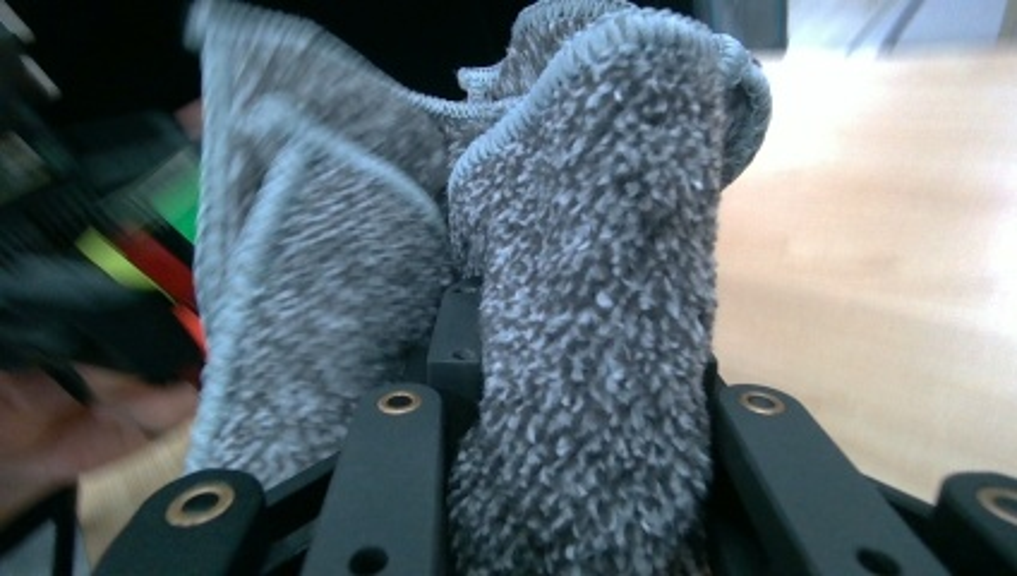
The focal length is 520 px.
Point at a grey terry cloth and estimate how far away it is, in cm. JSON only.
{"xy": [581, 474], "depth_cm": 6.5}
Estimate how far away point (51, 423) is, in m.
0.191
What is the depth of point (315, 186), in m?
0.099
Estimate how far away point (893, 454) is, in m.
0.187
